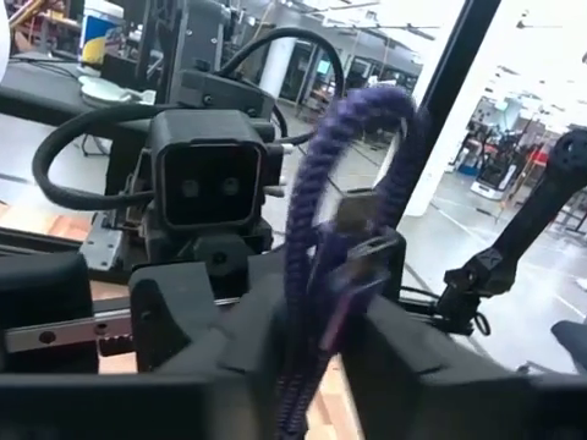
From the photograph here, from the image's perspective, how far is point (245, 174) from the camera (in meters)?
0.176

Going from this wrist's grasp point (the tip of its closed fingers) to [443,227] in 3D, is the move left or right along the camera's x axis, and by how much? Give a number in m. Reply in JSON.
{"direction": "right", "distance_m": 1.402}

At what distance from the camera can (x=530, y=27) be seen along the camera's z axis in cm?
409.6

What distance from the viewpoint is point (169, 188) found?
0.546ft

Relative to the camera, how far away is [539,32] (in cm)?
409.3

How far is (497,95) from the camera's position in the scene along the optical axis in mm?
4432

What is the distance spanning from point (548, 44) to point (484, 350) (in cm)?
352.2

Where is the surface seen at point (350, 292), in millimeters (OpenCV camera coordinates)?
(12, 15, 82)

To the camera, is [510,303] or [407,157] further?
[510,303]

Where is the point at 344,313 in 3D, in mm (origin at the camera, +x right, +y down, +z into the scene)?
(10, 20, 83)

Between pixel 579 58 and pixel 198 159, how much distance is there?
512.5cm

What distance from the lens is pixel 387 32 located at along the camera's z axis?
4.433 meters

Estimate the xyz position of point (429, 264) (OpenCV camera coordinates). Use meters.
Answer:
(0.973, 0.321, 2.889)

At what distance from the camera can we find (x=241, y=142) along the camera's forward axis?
0.167 m

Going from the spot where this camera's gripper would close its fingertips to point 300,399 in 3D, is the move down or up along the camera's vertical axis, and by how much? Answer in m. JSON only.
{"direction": "down", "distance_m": 0.022}

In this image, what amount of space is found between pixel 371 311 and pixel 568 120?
17.056 ft

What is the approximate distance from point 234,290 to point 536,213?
0.662m

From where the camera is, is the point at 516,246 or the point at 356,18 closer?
the point at 516,246

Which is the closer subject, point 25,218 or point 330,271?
point 330,271

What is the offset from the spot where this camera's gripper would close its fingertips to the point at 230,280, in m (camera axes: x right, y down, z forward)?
(-0.032, 0.007, 0.066)

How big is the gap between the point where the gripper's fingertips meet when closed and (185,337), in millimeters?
49

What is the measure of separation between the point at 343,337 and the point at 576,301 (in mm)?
3941

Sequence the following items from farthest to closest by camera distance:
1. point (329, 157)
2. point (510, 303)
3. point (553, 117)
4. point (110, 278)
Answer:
point (553, 117) → point (510, 303) → point (110, 278) → point (329, 157)

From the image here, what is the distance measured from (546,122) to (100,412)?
5.215 metres

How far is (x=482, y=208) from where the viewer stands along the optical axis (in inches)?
178.61

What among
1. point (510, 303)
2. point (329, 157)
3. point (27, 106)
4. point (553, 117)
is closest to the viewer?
point (329, 157)

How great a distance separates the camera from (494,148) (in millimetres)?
4602
